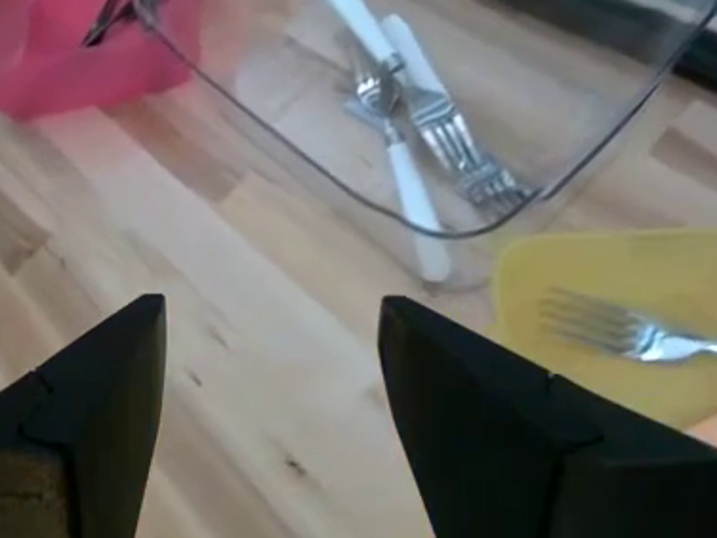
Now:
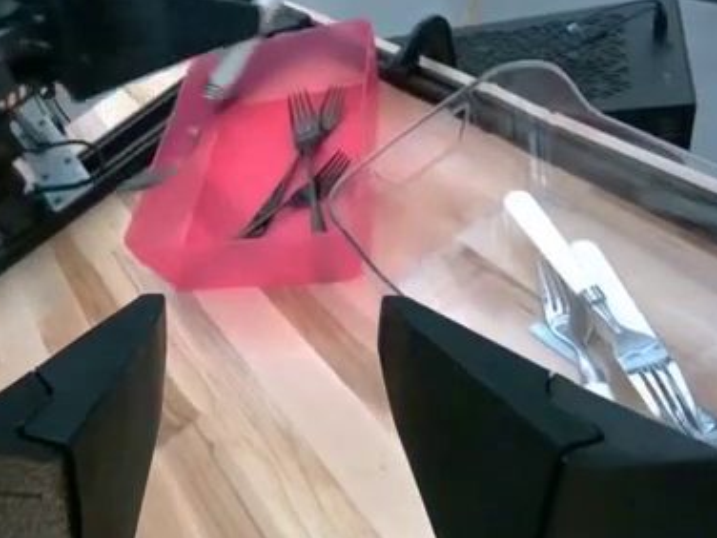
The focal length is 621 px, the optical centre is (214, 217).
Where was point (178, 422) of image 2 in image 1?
[29, 246]
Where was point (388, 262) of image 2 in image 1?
[214, 64]
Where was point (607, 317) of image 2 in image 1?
[404, 81]
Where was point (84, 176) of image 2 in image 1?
out of view
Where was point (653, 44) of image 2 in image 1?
out of view
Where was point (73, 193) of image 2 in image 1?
out of view
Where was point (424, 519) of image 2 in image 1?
[254, 288]
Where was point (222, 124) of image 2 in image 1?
out of view
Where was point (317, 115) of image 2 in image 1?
out of view
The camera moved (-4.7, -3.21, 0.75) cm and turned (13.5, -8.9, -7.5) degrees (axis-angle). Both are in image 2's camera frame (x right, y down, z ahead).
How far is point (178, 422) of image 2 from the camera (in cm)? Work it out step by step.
In image 1: (29, 246)
Lens distortion: small
With the camera's turn undone = (29, 246) rotated by (-13.5, 8.9, 7.5) degrees = (114, 375)
Disparity in x = 114 - 178 = -64 px
Pixels from centre = 114 - 214 = -100 px
Depth = (focal length × move right - pixels from centre × move ahead) / disparity = (621 × (-4.7) - (-100) × 0.75) / (-64) = (-2918.7 - (-75)) / (-64) = -2843.7 / (-64) = 44.4 cm
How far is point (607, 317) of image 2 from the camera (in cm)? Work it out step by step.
In image 1: (404, 81)
Lens distortion: small
With the camera's turn undone = (404, 81) rotated by (-13.5, 8.9, 7.5) degrees = (518, 259)
Disparity in x = 518 - 607 = -89 px
Pixels from centre = 518 - 214 = 304 px
Depth = (focal length × move right - pixels from centre × move ahead) / disparity = (621 × (-4.7) - 304 × 0.75) / (-89) = (-2918.7 - 228) / (-89) = -3146.7 / (-89) = 35.4 cm
